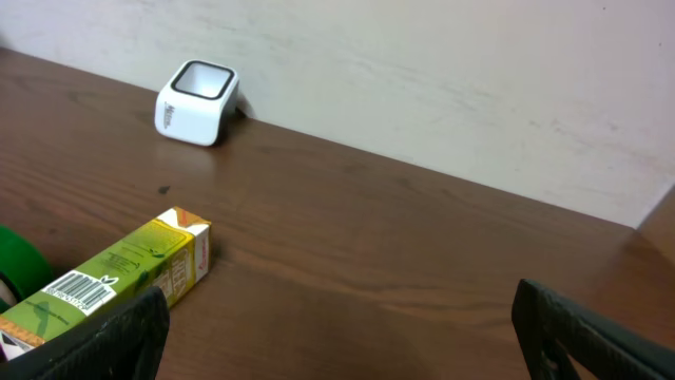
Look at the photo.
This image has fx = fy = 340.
> Can you tell how far the barcode is from the camera, in cm? Just the number.
19.3
> Give the distance from the end effector fingertips to the green packet. Report lengths in cm. Just the number.
17.9
